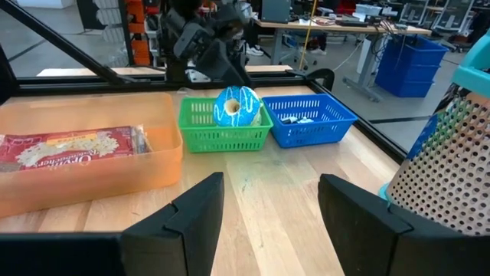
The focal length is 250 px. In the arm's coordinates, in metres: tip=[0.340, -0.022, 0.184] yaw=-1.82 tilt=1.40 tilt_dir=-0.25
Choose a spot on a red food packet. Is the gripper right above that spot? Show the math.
Red food packet: at (48, 149)
Spot straight below the gripper: below the picture
Offset right in the picture ~ -0.276 m
Offset up in the picture ~ 0.193 m
Picture right, in the arm's axes = (cos(yaw), sin(yaw)) = (cos(-1.82), sin(-1.82)) = (-0.247, -0.969)
Picture up, in the arm's axes = (-sin(yaw), cos(yaw)) = (0.969, -0.247)
Move = offset right * picture right + offset up * picture up = -0.276 * (-0.247, -0.969) + 0.193 * (0.969, -0.247) = (0.255, 0.220) m
New position = tip + move = (0.340, -0.022) + (0.255, 0.220) = (0.595, 0.198) m
Length of the move = sqrt(0.255**2 + 0.220**2) = 0.337 m
Lined up (within 0.02 m)? 0.337 >= 0.02, so no
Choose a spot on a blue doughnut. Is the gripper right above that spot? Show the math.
Blue doughnut: at (237, 103)
Spot straight below the gripper: below the picture
Offset right in the picture ~ -0.023 m
Offset up in the picture ~ 0.310 m
Picture right, in the arm's axes = (cos(yaw), sin(yaw)) = (cos(-1.82), sin(-1.82)) = (-0.247, -0.969)
Picture up, in the arm's axes = (-sin(yaw), cos(yaw)) = (0.969, -0.247)
Move = offset right * picture right + offset up * picture up = -0.023 * (-0.247, -0.969) + 0.310 * (0.969, -0.247) = (0.306, -0.054) m
New position = tip + move = (0.340, -0.022) + (0.306, -0.054) = (0.646, -0.076) m
Length of the move = sqrt(0.306**2 + (-0.054)**2) = 0.311 m
Lined up (within 0.02 m)? 0.311 >= 0.02, so no
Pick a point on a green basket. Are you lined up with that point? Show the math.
Green basket: at (208, 138)
Spot straight below the gripper: below the picture
Offset right in the picture ~ -0.069 m
Offset up in the picture ~ 0.267 m
Picture right, in the arm's axes = (cos(yaw), sin(yaw)) = (cos(-1.82), sin(-1.82)) = (-0.247, -0.969)
Picture up, in the arm's axes = (-sin(yaw), cos(yaw)) = (0.969, -0.247)
Move = offset right * picture right + offset up * picture up = -0.069 * (-0.247, -0.969) + 0.267 * (0.969, -0.247) = (0.276, 0.001) m
New position = tip + move = (0.340, -0.022) + (0.276, 0.001) = (0.616, -0.021) m
Length of the move = sqrt(0.276**2 + 0.001**2) = 0.276 m
Lined up (within 0.02 m)? 0.276 >= 0.02, so no
